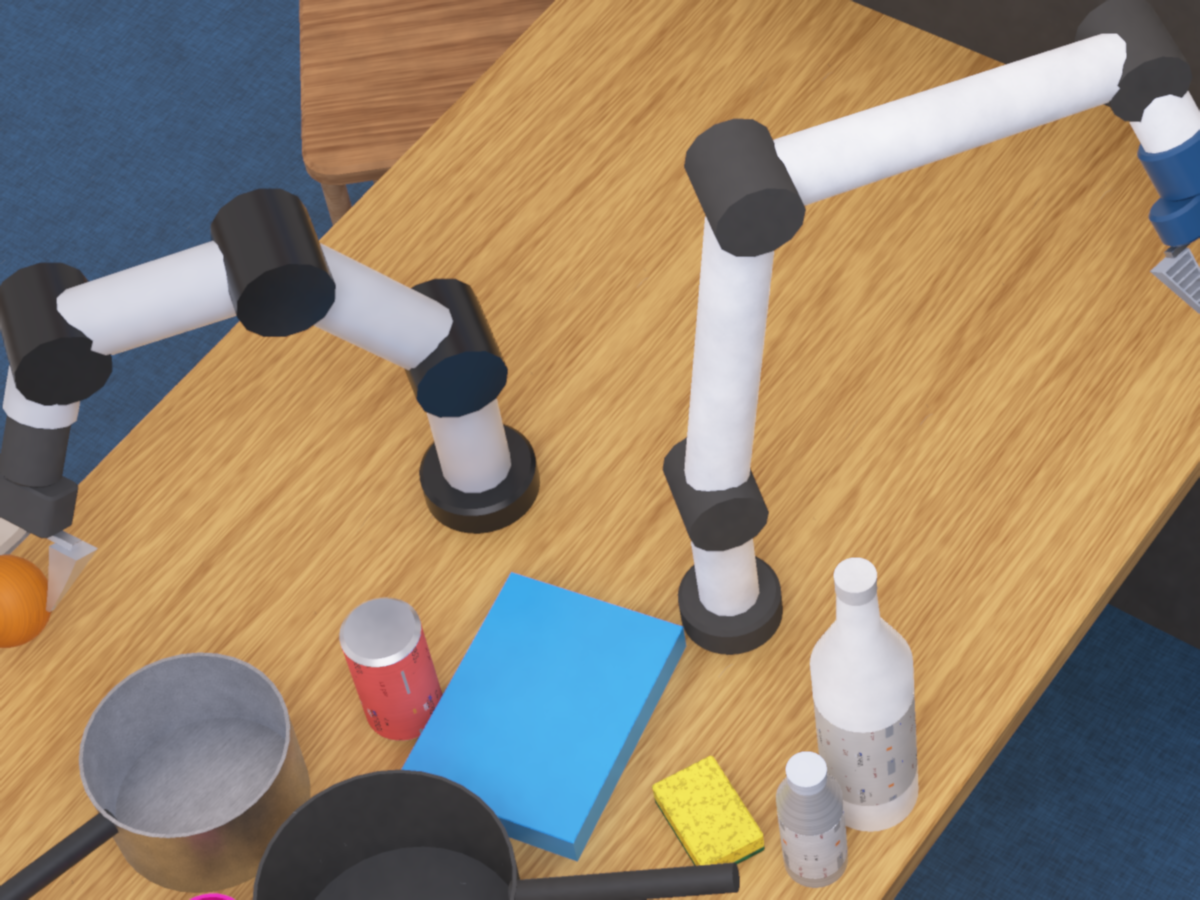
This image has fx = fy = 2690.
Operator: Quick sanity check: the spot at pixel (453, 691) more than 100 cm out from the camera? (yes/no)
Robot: yes
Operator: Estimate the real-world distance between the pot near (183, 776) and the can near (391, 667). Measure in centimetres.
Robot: 22
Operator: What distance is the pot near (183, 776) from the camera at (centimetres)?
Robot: 222
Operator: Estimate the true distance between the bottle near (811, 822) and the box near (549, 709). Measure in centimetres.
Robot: 27
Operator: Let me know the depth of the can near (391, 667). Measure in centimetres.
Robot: 213
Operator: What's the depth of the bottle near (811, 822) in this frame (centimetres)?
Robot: 202
